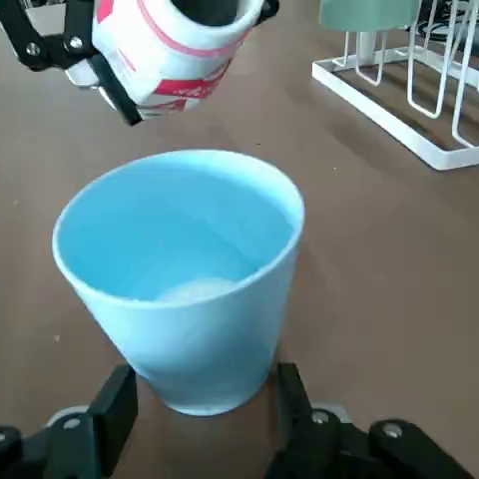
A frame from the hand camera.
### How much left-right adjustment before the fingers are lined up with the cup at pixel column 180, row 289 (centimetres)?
1.4 cm left

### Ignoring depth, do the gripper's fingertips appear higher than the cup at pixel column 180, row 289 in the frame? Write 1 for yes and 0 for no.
0

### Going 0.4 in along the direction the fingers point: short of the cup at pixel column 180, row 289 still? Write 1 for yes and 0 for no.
1

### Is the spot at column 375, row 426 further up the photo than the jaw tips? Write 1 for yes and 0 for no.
0

